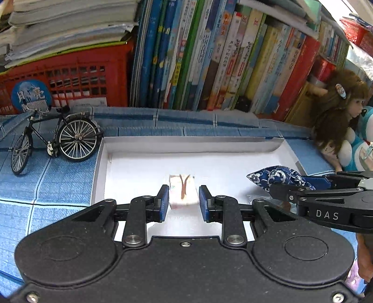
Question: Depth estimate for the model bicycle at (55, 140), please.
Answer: Roughly 20.7 cm

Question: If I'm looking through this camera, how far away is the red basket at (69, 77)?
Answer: Roughly 20.4 cm

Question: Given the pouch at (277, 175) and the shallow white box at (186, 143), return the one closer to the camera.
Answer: The pouch

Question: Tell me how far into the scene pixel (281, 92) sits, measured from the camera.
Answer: Roughly 35.8 cm

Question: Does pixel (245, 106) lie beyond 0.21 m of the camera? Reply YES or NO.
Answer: YES

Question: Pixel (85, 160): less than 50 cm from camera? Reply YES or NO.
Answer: YES

